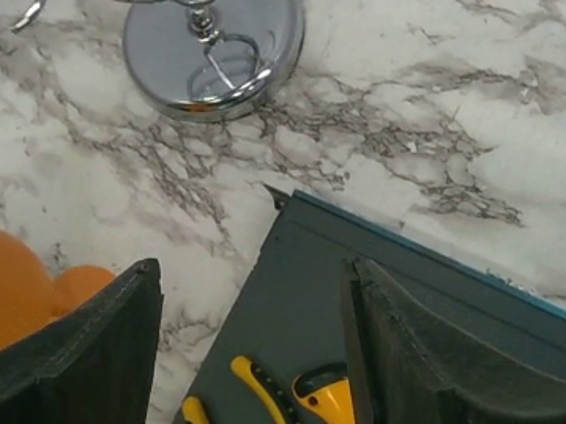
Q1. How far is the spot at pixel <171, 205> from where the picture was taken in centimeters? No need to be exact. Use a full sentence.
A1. In camera coordinates, the spot at pixel <171, 205> has a depth of 47cm.

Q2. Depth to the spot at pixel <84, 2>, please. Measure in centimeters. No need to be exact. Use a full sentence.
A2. The camera sees the spot at pixel <84, 2> at a depth of 54cm.

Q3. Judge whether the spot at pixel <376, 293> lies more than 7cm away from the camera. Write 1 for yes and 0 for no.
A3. 1

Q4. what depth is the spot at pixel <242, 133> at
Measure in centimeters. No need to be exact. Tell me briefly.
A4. The spot at pixel <242, 133> sits 47cm from the camera.

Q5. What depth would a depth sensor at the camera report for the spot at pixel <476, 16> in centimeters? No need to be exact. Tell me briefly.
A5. The spot at pixel <476, 16> sits 45cm from the camera.

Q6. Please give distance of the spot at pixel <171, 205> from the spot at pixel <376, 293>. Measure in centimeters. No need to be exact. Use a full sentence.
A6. Taking depth into account, the spot at pixel <171, 205> and the spot at pixel <376, 293> are 36cm apart.

